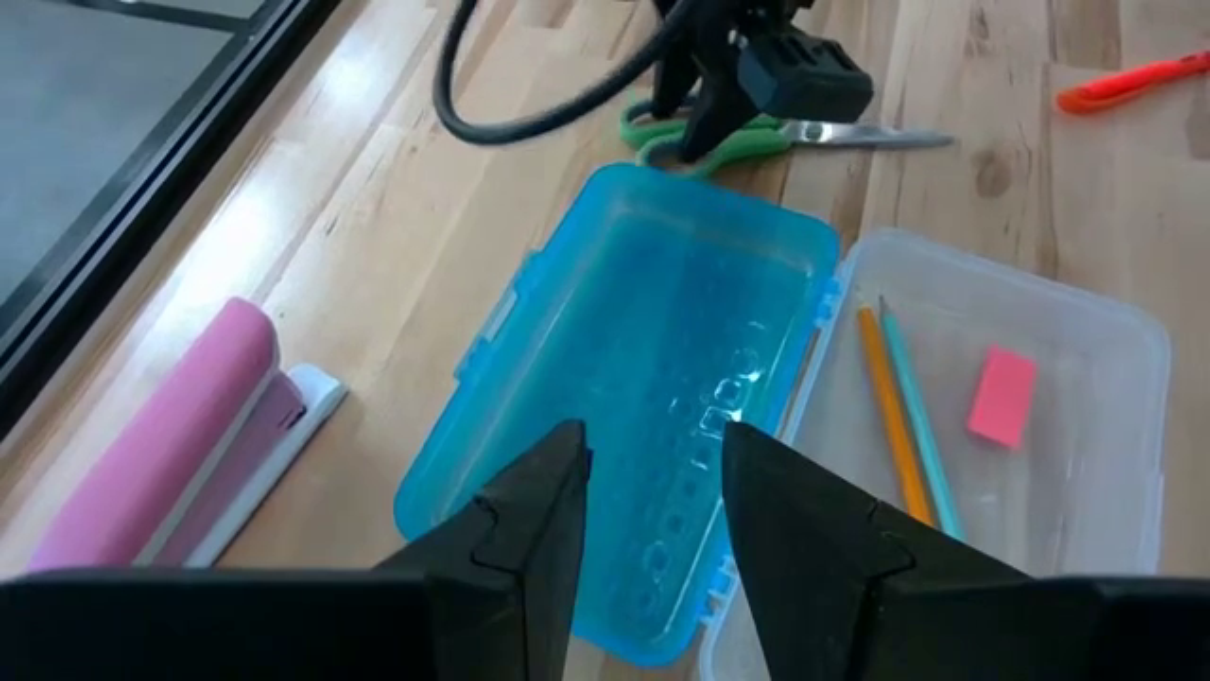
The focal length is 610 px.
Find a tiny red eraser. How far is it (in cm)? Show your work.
Pixel: (997, 419)
Endpoints: (978, 390), (1029, 404)
Size in the image = √((1029 − 978)² + (404 − 390)²) = 53 px
Real size ≈ 2.3 cm
Depth = focal length × real size ÷ size in the image = 610 × 2.3 ÷ 53 = 26.5 cm
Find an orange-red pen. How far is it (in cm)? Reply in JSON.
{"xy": [1110, 91], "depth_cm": 35.5}
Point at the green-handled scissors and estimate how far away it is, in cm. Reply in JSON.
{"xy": [770, 135], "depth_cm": 36.1}
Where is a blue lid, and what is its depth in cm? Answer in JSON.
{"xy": [645, 337], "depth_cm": 32.0}
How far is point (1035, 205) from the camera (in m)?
0.334
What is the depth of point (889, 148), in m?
0.360
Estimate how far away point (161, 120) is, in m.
1.842
